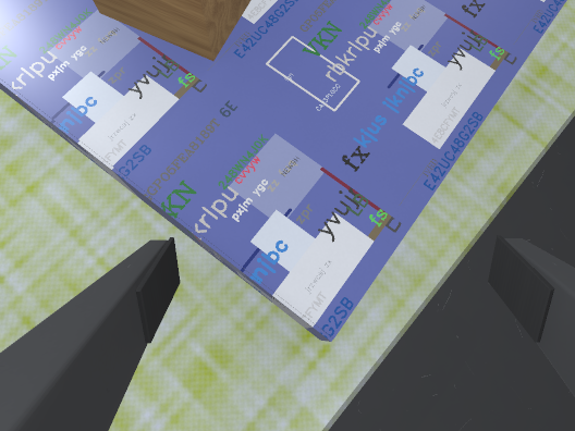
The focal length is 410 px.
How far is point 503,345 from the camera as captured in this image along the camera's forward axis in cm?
80.6

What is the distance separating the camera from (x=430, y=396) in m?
0.776

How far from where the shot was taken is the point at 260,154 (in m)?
0.128

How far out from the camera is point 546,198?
35.20 inches

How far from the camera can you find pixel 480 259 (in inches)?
33.53

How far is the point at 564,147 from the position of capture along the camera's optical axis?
0.931 m

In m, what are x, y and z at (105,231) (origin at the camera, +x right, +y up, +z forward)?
(-0.066, -0.006, 0.151)

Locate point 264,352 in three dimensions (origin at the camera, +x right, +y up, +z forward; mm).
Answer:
(-8, -47, 141)

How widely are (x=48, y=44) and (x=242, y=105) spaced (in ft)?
0.222

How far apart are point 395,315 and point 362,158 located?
0.058 metres

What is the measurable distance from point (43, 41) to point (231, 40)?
2.43 inches

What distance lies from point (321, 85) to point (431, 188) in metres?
0.049

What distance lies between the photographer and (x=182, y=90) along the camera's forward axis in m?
0.133

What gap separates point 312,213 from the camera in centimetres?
12.3

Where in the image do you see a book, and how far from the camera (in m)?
(279, 101), 0.133 m
